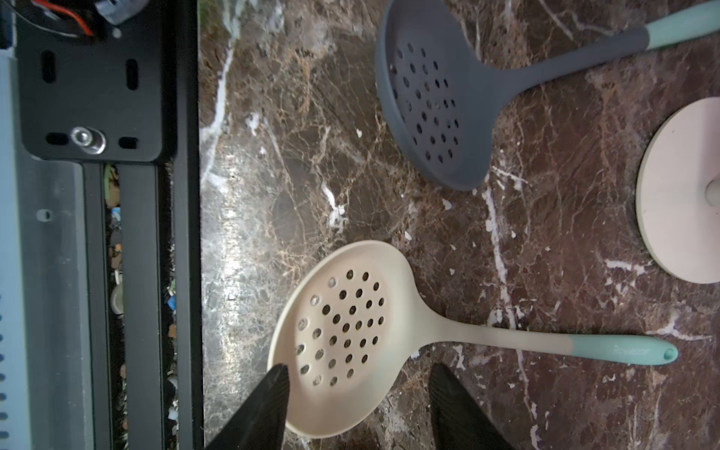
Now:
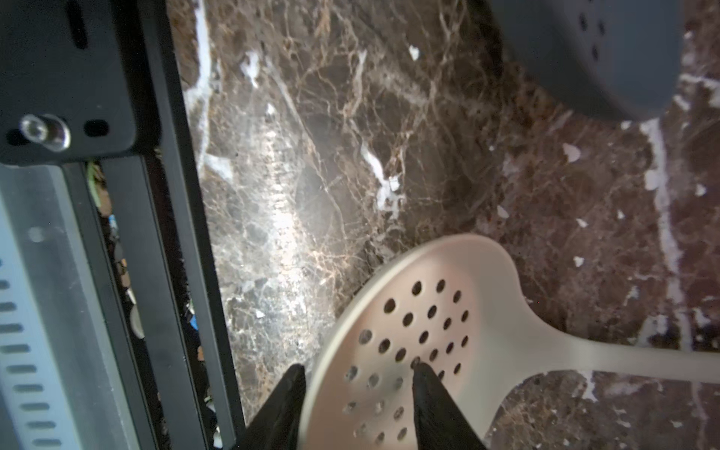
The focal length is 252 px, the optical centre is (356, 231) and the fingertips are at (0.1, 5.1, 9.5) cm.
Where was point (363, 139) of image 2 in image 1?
[323, 179]
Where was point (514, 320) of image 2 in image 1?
[412, 307]
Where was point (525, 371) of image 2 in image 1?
[418, 343]
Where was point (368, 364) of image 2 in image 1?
[314, 320]
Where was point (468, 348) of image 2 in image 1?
[383, 326]
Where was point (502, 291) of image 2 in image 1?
[404, 286]
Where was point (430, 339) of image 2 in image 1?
[357, 313]
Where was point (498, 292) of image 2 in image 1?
[401, 285]
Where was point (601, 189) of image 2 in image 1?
[463, 227]
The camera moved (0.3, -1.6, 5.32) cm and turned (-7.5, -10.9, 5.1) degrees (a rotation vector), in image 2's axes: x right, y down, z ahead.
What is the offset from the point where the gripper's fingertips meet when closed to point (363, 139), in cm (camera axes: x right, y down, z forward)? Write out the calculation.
Same point in image 1: (323, 179)
Lens distortion: small
Corrected for the turn = (323, 179) rotated by (7.5, 10.9, -5.1) degrees = (365, 145)
Parallax in y = 145 - 139 = 6 px, too small to triangulate
Depth: about 10.8 cm
Right of the camera: about 0.3 cm
Down from the camera: about -3.7 cm
Offset = (right, down, depth) - fingertips = (0.3, -3.7, 10.8) - (0.1, 5.1, 9.5) = (0.2, -8.8, 1.3) cm
Between the fingers? no
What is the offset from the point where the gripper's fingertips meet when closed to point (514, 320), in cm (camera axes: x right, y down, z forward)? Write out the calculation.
Same point in image 1: (412, 307)
Lens distortion: small
Corrected for the turn = (412, 307) rotated by (7.5, 10.9, -5.1) degrees = (468, 268)
Parallax in y = 268 - 320 = -52 px
Pixels from centre = 268 - 231 = 37 px
Depth = (focal length * move down - pixels from centre * move ahead) / parallax = (252 * (-1.6) - 37 * 5.32) / (-52) = (-403.2 - 196.84) / (-52) = -600.04 / (-52) = 11.5 cm
Right of the camera: about 7.2 cm
Down from the camera: about 3.8 cm
Offset = (right, down, depth) - fingertips = (7.2, 3.8, 11.5) - (0.1, 5.1, 9.5) = (7.1, -1.3, 2.0) cm
Between the fingers? no
